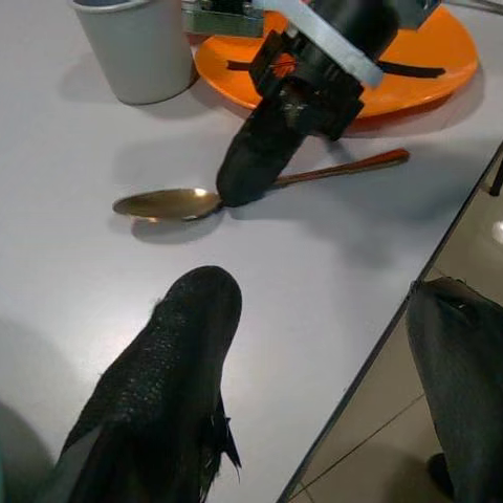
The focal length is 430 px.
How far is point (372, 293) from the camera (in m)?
0.235
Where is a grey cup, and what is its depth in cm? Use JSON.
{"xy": [140, 47], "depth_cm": 32.2}
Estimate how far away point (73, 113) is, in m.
0.366
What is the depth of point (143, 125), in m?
0.346
